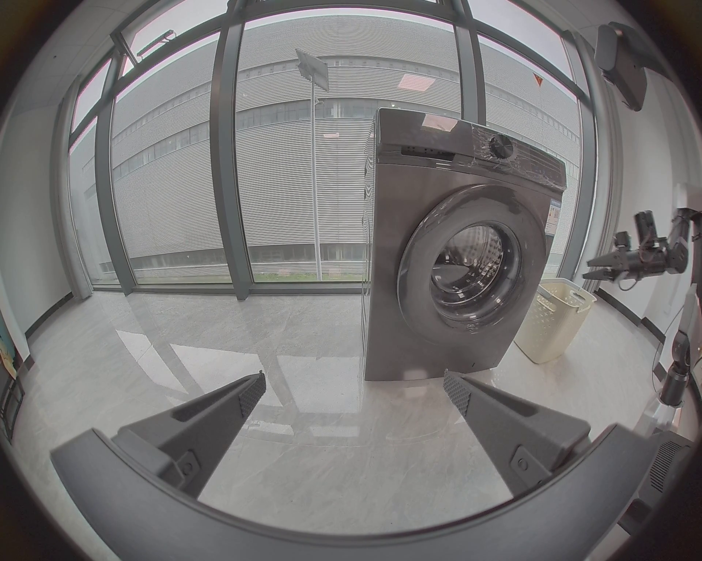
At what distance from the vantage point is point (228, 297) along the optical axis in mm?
1232

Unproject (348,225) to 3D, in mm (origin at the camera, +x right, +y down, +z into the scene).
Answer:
(-7, -332, 1172)

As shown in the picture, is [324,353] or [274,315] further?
[274,315]

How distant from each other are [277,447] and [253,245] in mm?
1161

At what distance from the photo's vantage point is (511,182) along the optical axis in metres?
0.345

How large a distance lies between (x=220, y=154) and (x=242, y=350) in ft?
3.475

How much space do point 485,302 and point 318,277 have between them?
3.401 feet

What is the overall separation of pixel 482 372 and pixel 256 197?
1.540 metres

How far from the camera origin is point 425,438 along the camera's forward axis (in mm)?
464

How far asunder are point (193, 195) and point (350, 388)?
1496 millimetres

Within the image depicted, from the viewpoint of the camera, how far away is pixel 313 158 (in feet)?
3.229

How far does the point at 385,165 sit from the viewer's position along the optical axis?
1.162 ft

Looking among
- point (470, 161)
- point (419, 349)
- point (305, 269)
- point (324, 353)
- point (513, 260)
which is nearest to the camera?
point (470, 161)

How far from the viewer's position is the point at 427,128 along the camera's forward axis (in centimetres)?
31.0

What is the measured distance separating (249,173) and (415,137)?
3.537 ft

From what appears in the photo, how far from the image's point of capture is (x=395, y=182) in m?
0.370

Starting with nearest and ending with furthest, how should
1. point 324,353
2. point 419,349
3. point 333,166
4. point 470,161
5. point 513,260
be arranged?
point 470,161 < point 513,260 < point 419,349 < point 324,353 < point 333,166

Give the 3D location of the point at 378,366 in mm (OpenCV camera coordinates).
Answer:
(101, 309, 623)

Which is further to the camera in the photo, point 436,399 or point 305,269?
point 305,269

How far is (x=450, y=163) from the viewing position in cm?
34.1

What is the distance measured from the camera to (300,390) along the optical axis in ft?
2.095

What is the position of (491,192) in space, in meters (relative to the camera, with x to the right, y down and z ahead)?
(0.343, -0.209, 0.366)
